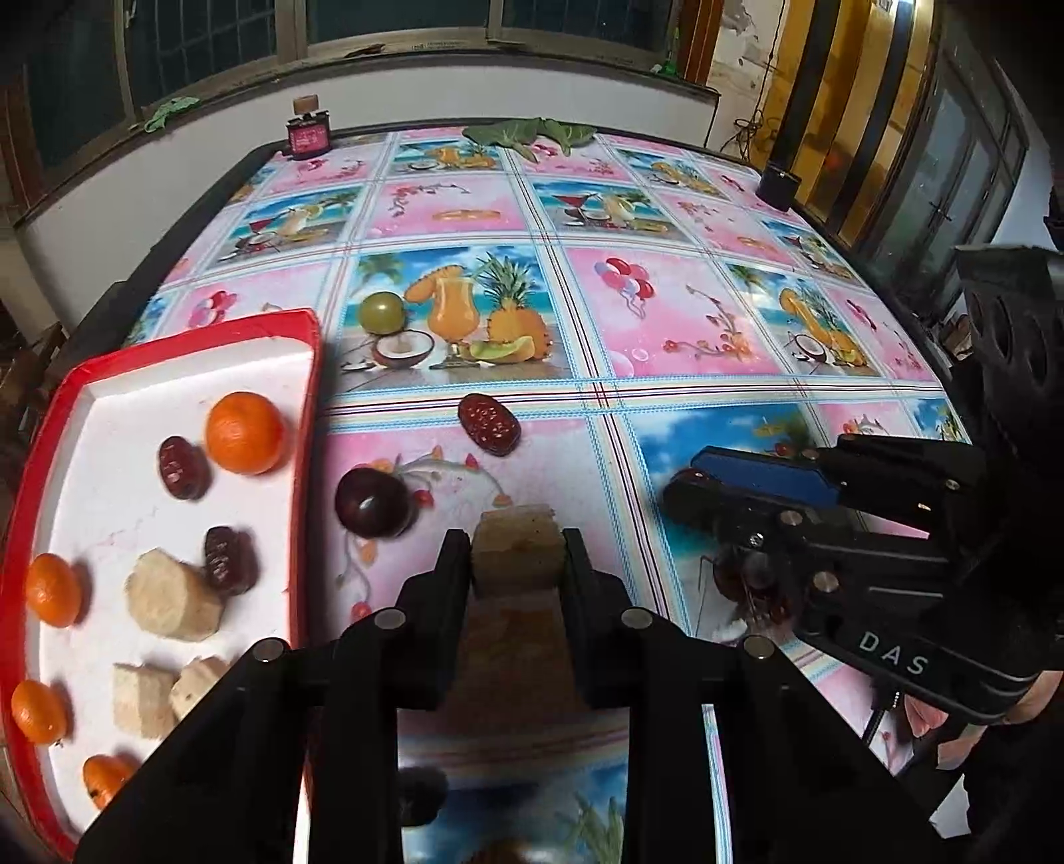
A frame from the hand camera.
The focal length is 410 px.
Measure the straight-line distance from the black cup at [780, 185] to the green fruit at [381, 313].
[A] 15 in [B] 23 in [C] 6 in [D] 10 in
B
Distance from the date at [489, 424] to the dark plum at [371, 502]?
[A] 2 in [B] 4 in
A
Who's farther from the camera here, the beige fruit chunk or the red tray?
[A] the red tray [B] the beige fruit chunk
A
Pick the nearer of the small dark red jar and the date.
[A] the date [B] the small dark red jar
A
